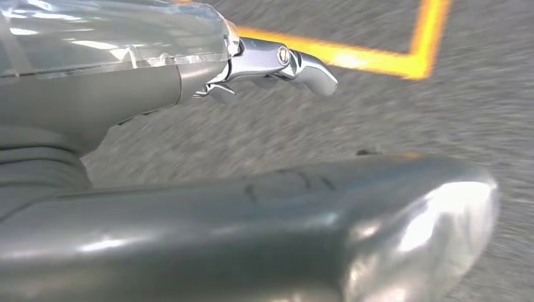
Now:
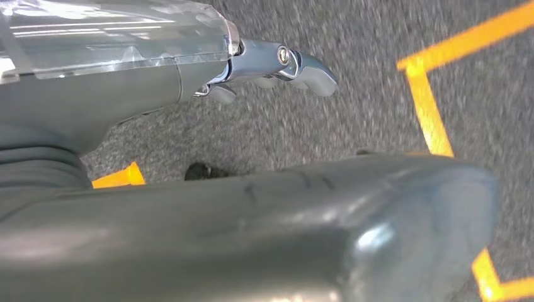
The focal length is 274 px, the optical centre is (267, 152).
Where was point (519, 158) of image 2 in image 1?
[512, 269]
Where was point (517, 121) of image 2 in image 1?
[507, 234]
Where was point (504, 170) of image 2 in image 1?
[498, 279]
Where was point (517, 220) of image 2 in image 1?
out of view
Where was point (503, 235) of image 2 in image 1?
out of view
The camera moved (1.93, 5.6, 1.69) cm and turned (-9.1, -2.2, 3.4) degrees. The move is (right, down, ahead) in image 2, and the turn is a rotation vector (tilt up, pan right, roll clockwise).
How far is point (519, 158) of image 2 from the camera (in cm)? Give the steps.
Match in image 1: (512, 269)
Lens distortion: small
Without the rotation = (512, 269) rotated by (9.1, 2.2, -3.4) degrees = (524, 209)
Disparity in y = 209 − 158 = 51 px
Pixels from centre = 209 − 152 = 57 px
Depth = (focal length × move down − pixels from centre × move ahead) ÷ disparity = (274 × 5.6 − 57 × 1.69) ÷ 51 = (1534.4 − 96.33) ÷ 51 = 1438.07 ÷ 51 = 28.2 cm
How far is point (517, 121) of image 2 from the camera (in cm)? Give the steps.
Match in image 1: (507, 234)
Lens distortion: small
Without the rotation = (507, 234) rotated by (9.1, 2.2, -3.4) degrees = (522, 176)
Disparity in y = 176 − 121 = 55 px
Pixels from centre = 176 − 152 = 24 px
Depth = (focal length × move down − pixels from centre × move ahead) ÷ disparity = (274 × 5.6 − 24 × 1.69) ÷ 55 = (1534.4 − 40.56) ÷ 55 = 1493.84 ÷ 55 = 27.2 cm
